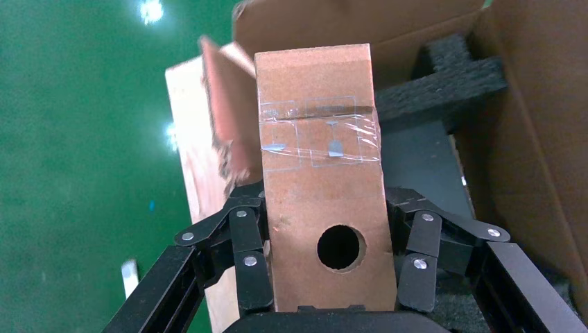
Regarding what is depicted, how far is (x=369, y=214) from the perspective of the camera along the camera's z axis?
0.132m

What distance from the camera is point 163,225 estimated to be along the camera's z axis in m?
0.487

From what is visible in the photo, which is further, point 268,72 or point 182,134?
point 182,134

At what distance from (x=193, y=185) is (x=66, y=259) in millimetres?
289

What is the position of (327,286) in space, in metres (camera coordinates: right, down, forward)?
(0.014, 0.050, 0.130)

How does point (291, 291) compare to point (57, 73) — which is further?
point (57, 73)

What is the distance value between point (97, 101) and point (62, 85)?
0.302ft

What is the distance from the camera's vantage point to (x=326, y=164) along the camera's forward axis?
0.134m

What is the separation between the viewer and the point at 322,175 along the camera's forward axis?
5.27 inches

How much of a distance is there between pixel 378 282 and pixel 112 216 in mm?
519

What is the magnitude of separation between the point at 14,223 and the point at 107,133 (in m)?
0.261

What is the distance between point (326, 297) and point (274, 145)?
7.0 cm

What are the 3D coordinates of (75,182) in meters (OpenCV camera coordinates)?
(-0.396, 0.021, 0.539)

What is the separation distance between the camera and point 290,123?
5.35 inches

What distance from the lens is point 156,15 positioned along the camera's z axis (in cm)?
51.8

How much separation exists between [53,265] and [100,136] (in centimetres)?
24.8

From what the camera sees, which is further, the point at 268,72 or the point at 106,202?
the point at 106,202

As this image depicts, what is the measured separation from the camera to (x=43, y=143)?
0.564 m

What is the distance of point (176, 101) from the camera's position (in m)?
0.492

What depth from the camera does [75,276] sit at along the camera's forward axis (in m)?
0.525

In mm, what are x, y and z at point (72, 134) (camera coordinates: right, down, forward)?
(-408, -66, 549)
